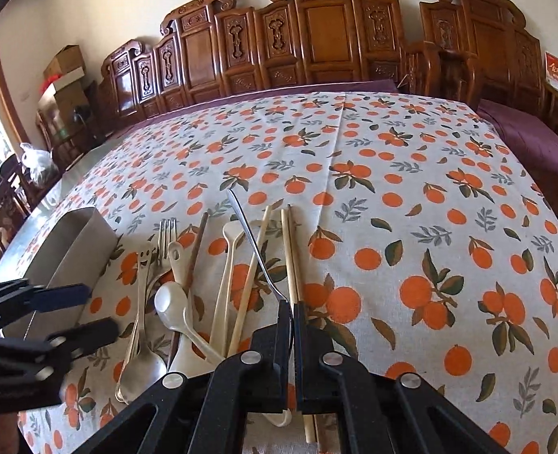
Question: Distance from camera to the spot at (429, 314): does it exceed 7 cm?
Answer: Yes

Question: As seen in the photo, which lies farther from the camera: the spot at (293, 190) or the spot at (322, 444)?
Answer: From the camera's viewpoint, the farther of the spot at (293, 190) and the spot at (322, 444) is the spot at (293, 190).

Question: How much further from the camera does the spot at (414, 116) appear to be than the spot at (438, 382)?
Answer: The difference in camera distance, the spot at (414, 116) minus the spot at (438, 382), is 26.2 cm.

